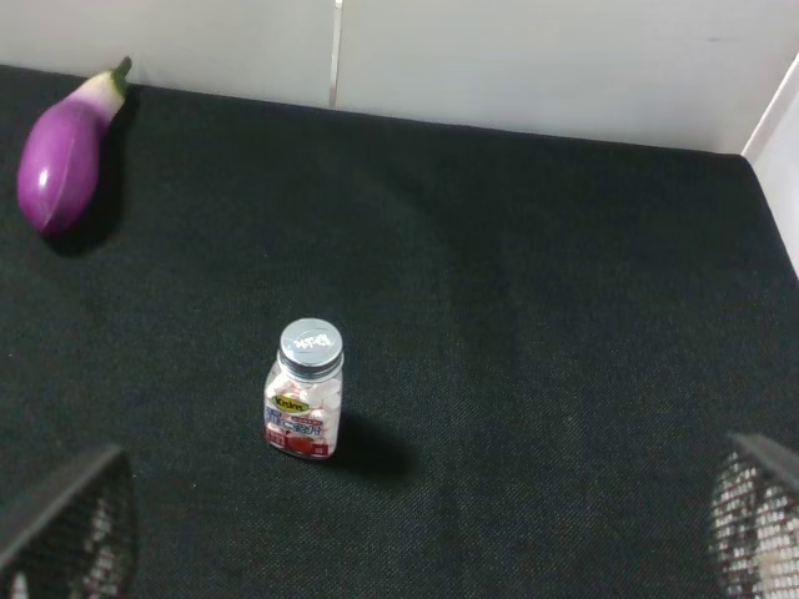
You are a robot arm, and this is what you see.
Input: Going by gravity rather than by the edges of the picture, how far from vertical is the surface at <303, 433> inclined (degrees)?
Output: approx. 1°
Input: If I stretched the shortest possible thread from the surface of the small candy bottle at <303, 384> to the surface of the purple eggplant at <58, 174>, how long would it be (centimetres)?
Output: approx. 19.9 centimeters
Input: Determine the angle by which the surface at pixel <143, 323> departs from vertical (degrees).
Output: approx. 90°
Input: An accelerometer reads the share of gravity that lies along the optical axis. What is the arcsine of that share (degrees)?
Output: approx. 46°
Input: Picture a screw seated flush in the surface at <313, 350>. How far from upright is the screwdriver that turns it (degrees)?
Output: approx. 3°
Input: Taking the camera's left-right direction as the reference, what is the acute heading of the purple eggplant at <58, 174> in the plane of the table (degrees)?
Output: approx. 85°
